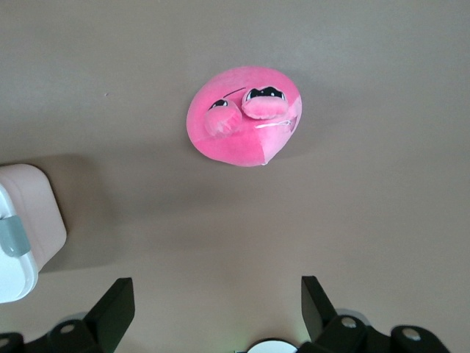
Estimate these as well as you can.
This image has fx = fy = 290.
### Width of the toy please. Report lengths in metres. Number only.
0.164

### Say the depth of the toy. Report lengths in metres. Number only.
0.376

